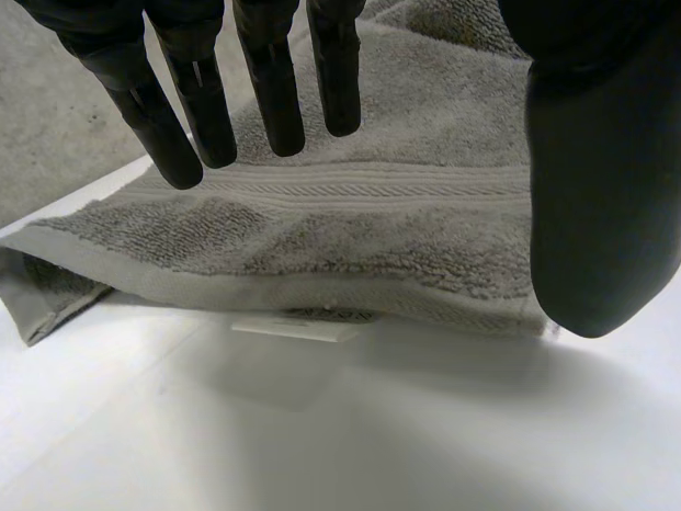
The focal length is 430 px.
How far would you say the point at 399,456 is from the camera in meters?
0.12

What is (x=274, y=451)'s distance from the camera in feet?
0.43

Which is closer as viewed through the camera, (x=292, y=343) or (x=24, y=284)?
(x=292, y=343)

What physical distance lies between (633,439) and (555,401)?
0.02m

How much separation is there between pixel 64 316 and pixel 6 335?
0.05 m

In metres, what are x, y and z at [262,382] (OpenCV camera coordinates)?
(-0.028, 0.046, 0.156)

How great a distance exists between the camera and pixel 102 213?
0.24 metres

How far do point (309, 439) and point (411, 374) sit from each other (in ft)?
0.13

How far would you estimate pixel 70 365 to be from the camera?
19.3 centimetres

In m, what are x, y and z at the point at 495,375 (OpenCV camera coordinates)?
(0.051, 0.040, 0.142)

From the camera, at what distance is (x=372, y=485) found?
0.12 metres

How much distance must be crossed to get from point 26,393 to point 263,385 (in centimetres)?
11.4

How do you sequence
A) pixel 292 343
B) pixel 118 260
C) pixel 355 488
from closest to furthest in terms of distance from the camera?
pixel 355 488 < pixel 292 343 < pixel 118 260

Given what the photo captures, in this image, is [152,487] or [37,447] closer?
[152,487]

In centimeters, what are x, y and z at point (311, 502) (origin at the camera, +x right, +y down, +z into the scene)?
(-0.8, 6.8, 11.7)

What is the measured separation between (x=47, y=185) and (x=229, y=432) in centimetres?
59.6

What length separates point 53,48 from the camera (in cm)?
56.9

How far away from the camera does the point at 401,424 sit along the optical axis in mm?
133

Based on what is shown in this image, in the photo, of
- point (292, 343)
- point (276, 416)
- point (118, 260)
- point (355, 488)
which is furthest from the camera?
point (118, 260)

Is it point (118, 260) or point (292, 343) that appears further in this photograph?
point (118, 260)

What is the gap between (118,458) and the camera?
0.14 m

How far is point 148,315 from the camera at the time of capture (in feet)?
0.69

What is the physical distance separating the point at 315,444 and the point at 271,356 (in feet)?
0.14
